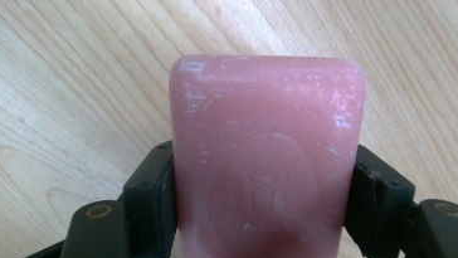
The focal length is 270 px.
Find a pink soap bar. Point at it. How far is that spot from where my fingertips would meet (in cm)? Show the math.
Where the fingertips would meet: at (262, 171), depth ≈ 11.2 cm
Pink soap bar: at (268, 110), depth ≈ 6.2 cm
Ahead = object depth - fingertip depth = 6.2 - 11.2 = -5.0 cm
Right of the fingertips ≈ -0.3 cm
Down from the fingertips ≈ -1.8 cm
Distance = √(ahead² + right² + down²) = √((-5.0)² + (-0.3)² + (-1.8)²) = 5.3 cm
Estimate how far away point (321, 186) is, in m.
0.07
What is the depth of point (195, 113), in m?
0.06
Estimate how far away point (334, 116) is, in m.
0.06
